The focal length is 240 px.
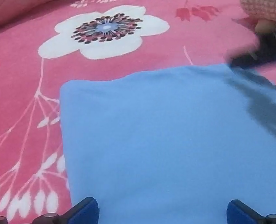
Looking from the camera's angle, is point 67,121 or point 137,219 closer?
point 137,219

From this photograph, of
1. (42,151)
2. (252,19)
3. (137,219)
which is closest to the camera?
(137,219)

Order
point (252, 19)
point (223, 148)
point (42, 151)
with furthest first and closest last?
point (252, 19)
point (42, 151)
point (223, 148)

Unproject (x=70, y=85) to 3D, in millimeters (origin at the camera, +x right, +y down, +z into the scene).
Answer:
(-71, -29, 247)

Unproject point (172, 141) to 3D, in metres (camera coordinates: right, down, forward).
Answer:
(0.028, 0.023, 0.194)

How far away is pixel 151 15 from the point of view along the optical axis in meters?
0.49

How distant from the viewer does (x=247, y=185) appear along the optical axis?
15.6 centimetres

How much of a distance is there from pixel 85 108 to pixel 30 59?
217 millimetres

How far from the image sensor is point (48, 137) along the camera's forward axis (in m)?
0.23

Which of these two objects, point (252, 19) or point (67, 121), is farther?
point (252, 19)

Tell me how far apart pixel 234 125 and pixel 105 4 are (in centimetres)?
48.2

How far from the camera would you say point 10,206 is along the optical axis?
0.17 m

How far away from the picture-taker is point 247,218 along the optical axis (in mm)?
97

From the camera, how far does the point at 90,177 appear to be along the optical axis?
173mm

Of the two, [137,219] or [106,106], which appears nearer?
[137,219]

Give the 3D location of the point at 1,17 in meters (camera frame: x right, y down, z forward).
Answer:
(-0.343, -0.247, 0.506)

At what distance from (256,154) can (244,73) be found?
0.12 m

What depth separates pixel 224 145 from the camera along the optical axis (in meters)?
0.19

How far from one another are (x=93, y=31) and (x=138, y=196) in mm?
358

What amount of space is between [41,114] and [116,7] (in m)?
0.37

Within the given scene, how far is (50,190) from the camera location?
17.7cm

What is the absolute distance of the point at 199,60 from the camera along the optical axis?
0.34 m

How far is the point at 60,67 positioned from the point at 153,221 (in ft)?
0.89
